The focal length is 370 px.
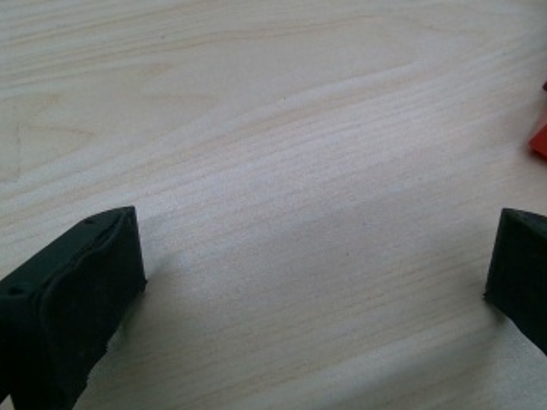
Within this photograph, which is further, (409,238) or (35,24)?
(35,24)

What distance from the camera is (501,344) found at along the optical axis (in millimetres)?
91

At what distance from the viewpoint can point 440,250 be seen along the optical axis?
10.2 cm

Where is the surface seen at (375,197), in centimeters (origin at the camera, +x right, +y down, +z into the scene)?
(3.0, -0.2, 11.0)

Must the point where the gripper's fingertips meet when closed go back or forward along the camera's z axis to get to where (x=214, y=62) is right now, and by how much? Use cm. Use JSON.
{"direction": "forward", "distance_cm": 2.4}

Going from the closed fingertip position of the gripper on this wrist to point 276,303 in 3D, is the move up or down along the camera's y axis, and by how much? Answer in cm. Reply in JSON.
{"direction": "down", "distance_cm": 1.9}

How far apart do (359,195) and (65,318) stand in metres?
0.08

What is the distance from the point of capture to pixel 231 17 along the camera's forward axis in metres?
0.15

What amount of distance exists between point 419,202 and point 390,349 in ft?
0.14

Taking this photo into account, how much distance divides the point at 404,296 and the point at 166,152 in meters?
0.08

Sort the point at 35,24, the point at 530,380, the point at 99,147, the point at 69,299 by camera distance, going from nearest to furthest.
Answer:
the point at 69,299 → the point at 530,380 → the point at 99,147 → the point at 35,24

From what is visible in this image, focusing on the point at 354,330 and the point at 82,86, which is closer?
the point at 354,330

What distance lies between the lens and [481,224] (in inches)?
4.15

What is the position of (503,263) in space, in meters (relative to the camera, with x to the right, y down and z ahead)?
(0.051, 0.013, 0.080)

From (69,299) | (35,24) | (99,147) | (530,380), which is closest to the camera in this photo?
(69,299)

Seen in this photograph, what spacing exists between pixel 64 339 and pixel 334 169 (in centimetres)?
8.2

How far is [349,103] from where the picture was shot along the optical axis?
0.413ft

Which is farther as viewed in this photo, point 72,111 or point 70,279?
point 72,111

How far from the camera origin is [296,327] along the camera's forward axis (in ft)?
0.31

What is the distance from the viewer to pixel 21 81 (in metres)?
0.13

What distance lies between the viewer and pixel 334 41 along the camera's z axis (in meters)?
0.14

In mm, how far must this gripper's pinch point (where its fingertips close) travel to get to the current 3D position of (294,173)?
17

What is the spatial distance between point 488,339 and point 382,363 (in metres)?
0.03

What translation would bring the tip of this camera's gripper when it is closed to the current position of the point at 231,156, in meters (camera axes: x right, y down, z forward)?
(-0.026, -0.022, 0.006)

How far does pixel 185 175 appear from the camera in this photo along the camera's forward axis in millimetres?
116

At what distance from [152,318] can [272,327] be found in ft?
0.10

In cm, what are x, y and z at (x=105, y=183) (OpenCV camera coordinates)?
(-5.2, -0.7, 11.5)
